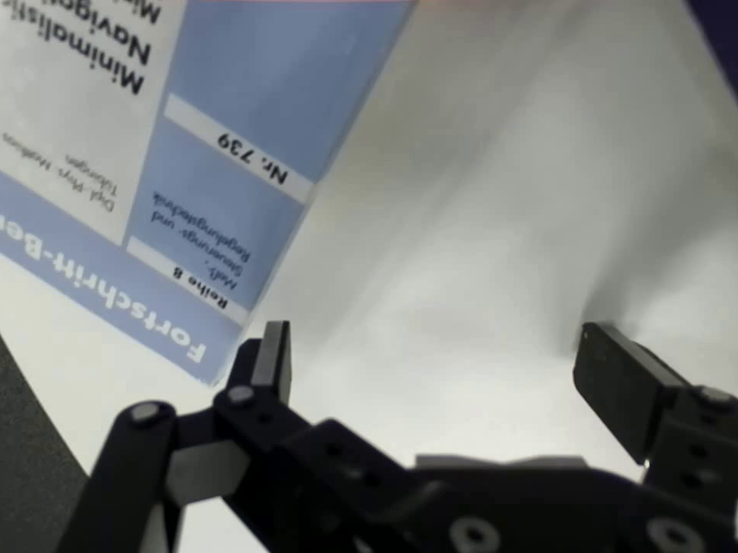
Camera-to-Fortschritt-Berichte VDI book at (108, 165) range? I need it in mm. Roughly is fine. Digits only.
138

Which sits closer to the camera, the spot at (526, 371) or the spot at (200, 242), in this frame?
spot at (200, 242)

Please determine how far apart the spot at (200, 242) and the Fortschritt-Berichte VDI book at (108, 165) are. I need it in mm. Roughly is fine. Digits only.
32

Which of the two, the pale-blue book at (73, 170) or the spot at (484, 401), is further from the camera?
spot at (484, 401)

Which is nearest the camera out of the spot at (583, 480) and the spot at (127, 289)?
spot at (583, 480)

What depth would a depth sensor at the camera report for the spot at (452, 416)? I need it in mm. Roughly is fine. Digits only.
192

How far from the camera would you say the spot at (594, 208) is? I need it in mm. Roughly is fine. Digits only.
143

